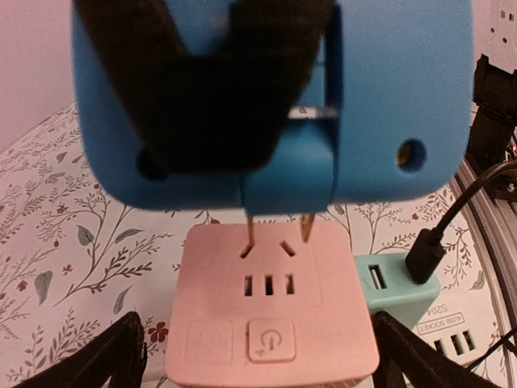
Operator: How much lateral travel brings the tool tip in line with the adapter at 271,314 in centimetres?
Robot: 0.4 cm to the right
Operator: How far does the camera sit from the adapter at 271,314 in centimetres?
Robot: about 7.2 cm
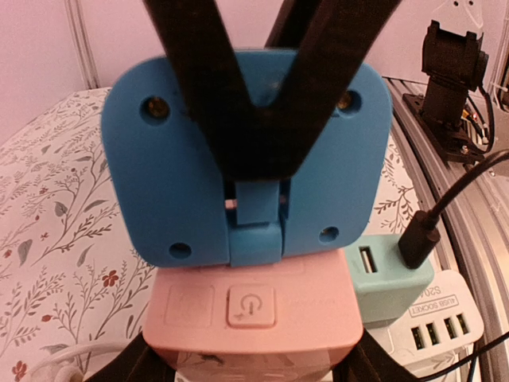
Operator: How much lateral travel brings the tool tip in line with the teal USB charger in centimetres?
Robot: 4.7 cm to the right
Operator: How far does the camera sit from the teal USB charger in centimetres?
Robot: about 8.2 cm
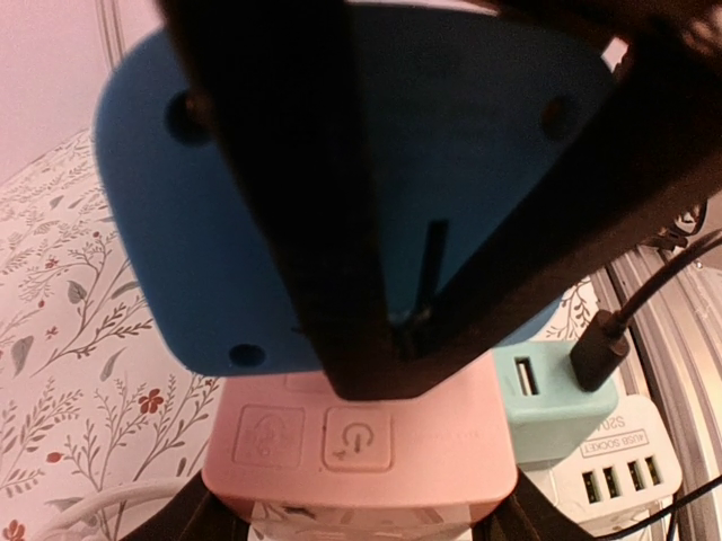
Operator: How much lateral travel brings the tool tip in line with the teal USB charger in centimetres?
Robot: 4.9 cm to the right
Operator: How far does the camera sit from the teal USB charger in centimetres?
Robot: about 8.3 cm
